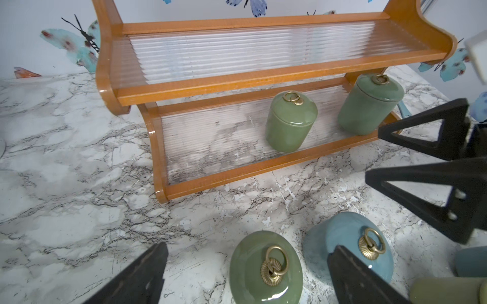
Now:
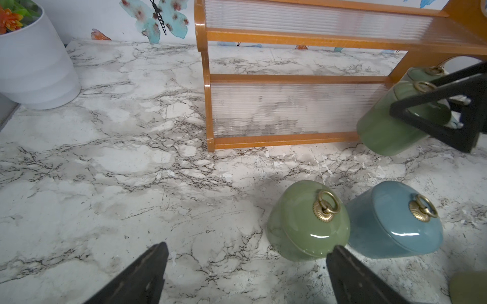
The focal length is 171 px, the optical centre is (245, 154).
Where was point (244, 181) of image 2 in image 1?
[204, 225]
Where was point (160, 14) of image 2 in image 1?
[93, 41]
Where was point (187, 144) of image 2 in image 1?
[138, 193]
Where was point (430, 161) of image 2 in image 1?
[388, 162]
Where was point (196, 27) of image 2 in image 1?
[102, 94]
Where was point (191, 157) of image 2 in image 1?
[143, 209]
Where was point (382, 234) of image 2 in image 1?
hidden
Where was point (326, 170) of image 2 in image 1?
[289, 194]
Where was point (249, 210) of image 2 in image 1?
[210, 259]
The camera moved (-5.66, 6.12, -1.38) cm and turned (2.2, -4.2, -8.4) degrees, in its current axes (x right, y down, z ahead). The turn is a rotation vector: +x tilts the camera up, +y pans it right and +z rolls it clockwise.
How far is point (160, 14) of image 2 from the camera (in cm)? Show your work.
In image 1: (93, 41)
Lens distortion: small, but non-square pixels can throw off triangulation
Estimated depth ≈ 41.5 cm
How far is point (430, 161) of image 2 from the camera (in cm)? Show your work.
In image 1: (388, 162)
Lens distortion: small
With the camera's turn undone = (388, 162) rotated by (-2.2, 4.2, 8.4) degrees = (408, 193)
Parallax in y = 193 − 161 = 32 px
Pixels from centre = 193 − 154 = 39 px
Depth = (focal length × move down − pixels from centre × move ahead) / parallax = (171 × 6.12 − 39 × (-1.38)) / 32 = (1046.52 − (-53.82)) / 32 = 1100.34 / 32 = 34.4 cm
